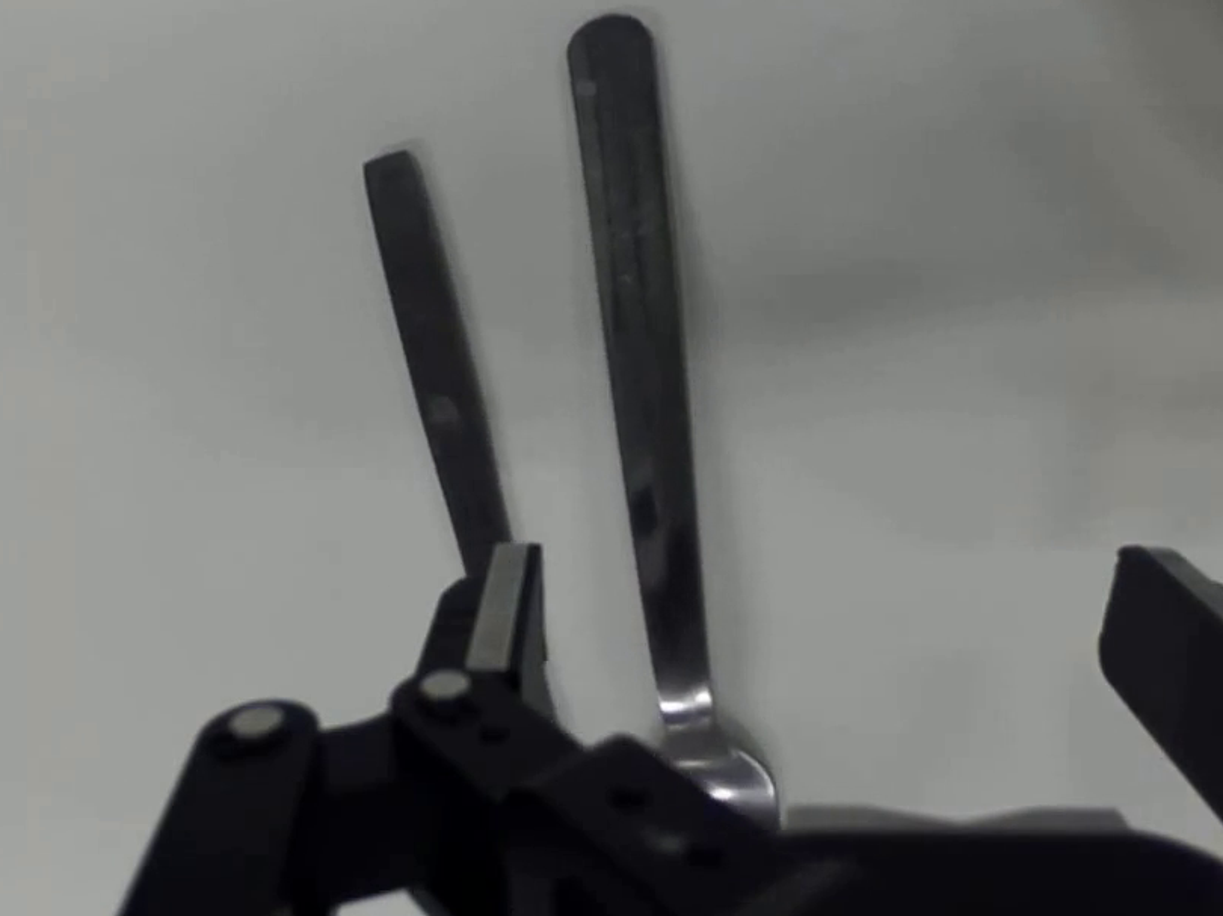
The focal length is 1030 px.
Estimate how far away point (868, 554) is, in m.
0.181
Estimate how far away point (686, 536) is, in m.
0.185
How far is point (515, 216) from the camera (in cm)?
18.9
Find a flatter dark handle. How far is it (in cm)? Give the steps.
Location: (613, 58)
Opposite edges: (607, 15), (685, 714)
Size in the image = sqrt((685 - 607)**2 + (714 - 15)**2) = 703 px
Real size ~ 12.6 cm
Distance from the camera = focal length * real size / size in the image = 1030 * 12.6 / 703 = 18.5 cm
